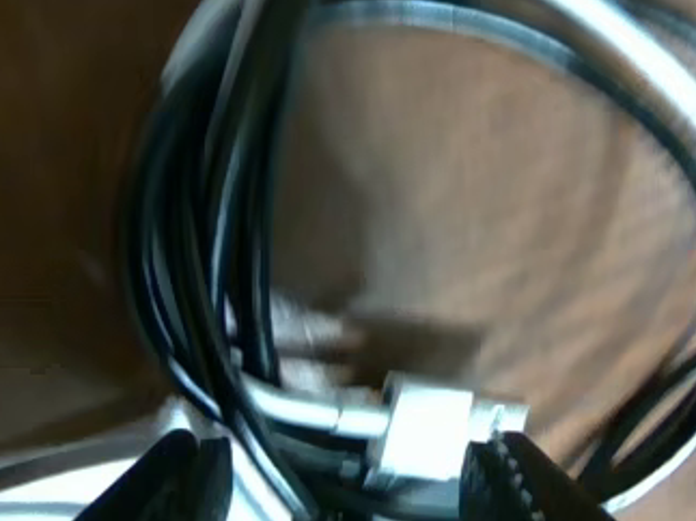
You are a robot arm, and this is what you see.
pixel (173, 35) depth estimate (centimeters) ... 8
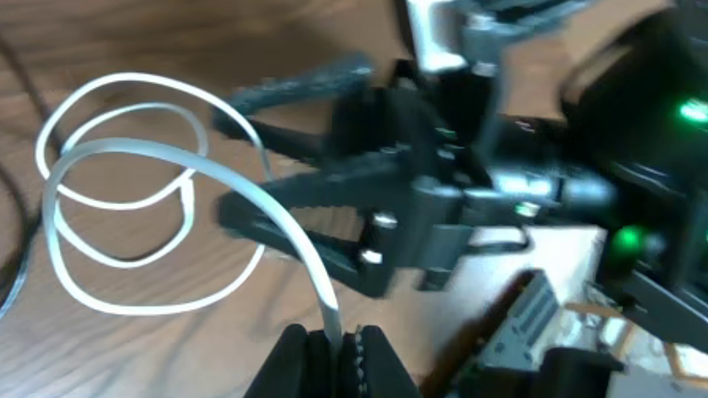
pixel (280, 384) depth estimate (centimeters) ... 7
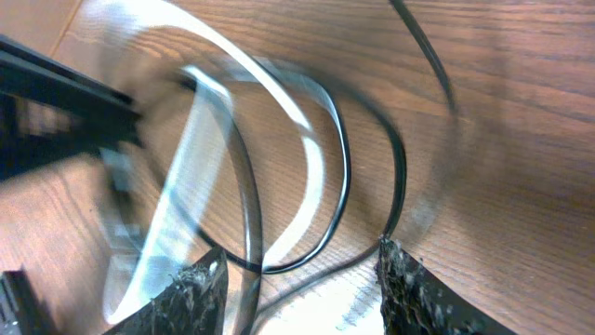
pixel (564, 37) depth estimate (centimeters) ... 19
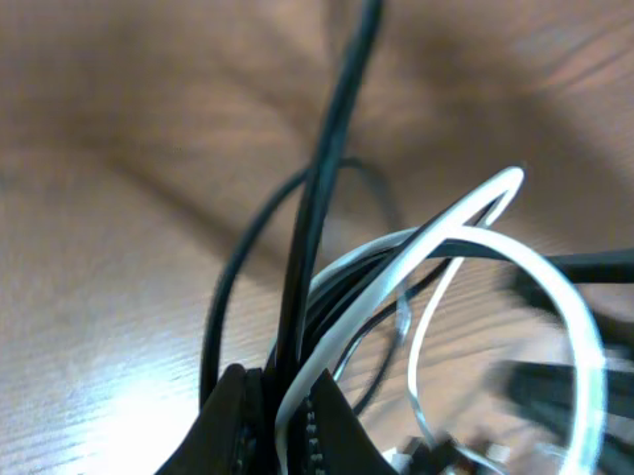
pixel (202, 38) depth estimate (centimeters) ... 25
